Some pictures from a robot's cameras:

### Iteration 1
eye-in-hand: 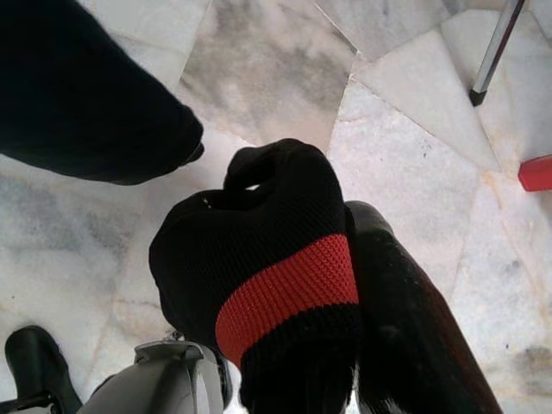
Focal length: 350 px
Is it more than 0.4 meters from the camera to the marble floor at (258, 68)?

Yep.

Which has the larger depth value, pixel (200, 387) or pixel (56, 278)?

Pixel (56, 278).

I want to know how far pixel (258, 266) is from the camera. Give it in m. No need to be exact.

0.06 meters.

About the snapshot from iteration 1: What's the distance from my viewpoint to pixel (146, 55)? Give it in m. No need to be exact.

0.60 meters.

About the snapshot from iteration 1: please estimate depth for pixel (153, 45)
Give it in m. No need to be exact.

0.61 meters.


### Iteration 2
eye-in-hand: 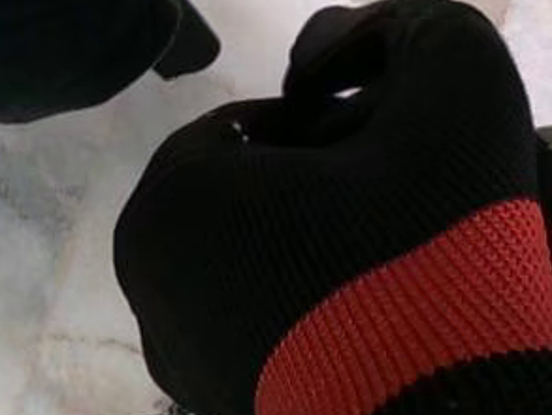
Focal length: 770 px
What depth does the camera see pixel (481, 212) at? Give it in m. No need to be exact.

0.06 meters.

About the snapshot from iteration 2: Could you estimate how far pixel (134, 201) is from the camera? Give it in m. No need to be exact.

0.08 meters.

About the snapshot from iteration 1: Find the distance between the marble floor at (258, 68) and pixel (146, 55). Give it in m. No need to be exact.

0.20 meters.

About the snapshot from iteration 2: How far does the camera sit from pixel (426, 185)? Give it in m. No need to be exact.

0.06 meters.

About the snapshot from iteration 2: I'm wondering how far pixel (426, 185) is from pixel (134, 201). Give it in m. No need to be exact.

0.04 meters.

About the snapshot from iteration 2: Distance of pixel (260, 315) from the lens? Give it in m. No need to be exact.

0.07 meters.

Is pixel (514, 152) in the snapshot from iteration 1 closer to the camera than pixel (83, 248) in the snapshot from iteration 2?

Nope.

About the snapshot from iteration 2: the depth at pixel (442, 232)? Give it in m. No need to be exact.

0.06 meters.

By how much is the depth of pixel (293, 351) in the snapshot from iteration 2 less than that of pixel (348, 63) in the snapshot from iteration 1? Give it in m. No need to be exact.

0.61 meters.

